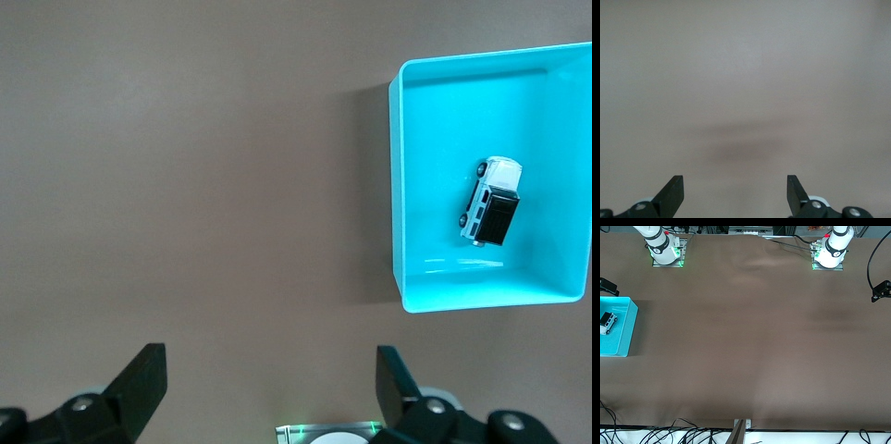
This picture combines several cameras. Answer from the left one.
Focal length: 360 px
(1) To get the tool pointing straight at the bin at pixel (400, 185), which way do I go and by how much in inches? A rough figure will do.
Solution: 6 inches right and 3 inches up
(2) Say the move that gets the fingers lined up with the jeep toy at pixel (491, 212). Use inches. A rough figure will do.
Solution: 11 inches right and 1 inch up
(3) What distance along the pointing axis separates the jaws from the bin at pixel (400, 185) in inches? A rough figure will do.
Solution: approx. 12 inches
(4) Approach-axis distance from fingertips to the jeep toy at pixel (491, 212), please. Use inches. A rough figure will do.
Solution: approx. 13 inches
